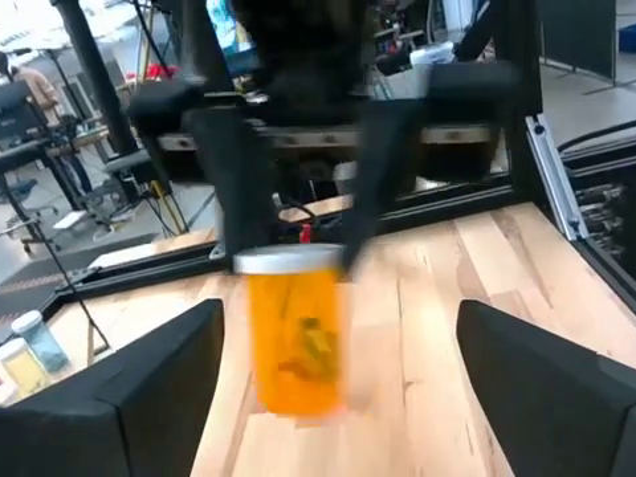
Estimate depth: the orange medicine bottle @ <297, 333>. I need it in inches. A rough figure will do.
7 inches

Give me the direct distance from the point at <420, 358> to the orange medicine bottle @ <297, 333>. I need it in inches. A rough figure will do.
9 inches

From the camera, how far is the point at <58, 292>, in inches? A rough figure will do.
27 inches

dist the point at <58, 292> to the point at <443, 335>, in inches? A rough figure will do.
25 inches

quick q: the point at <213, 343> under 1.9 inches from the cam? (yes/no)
no

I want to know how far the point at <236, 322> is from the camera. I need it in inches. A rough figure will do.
19 inches

